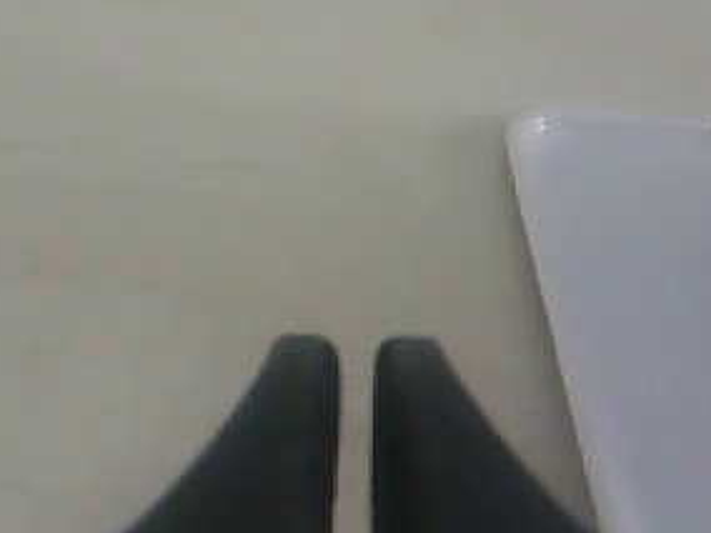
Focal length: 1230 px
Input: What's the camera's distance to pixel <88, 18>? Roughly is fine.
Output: It's roughly 23 inches from the lens.
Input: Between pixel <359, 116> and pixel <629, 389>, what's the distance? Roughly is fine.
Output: My estimate is 7 inches.
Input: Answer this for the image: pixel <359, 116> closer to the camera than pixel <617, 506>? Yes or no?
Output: no
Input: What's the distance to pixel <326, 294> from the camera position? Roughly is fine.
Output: Maybe 17 inches.
